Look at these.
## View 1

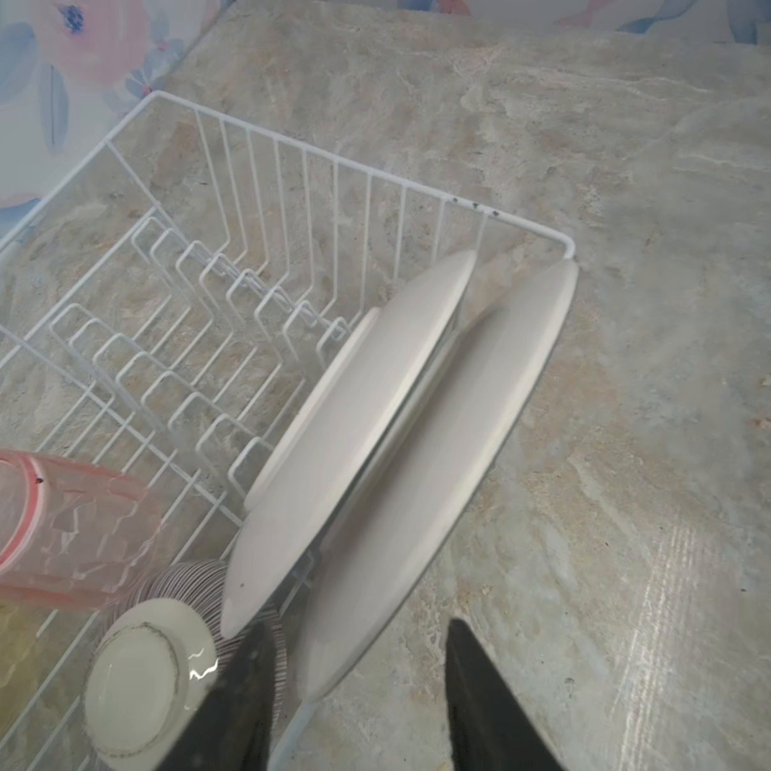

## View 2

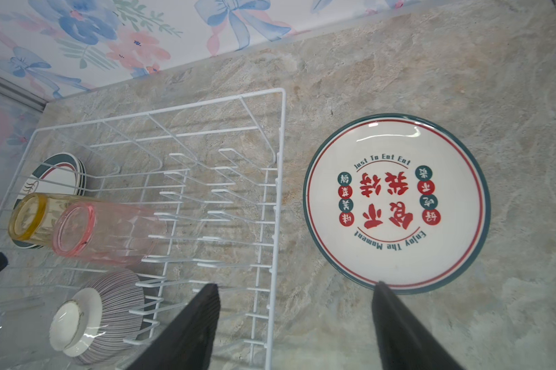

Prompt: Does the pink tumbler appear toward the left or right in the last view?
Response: left

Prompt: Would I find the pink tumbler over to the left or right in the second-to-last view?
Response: left

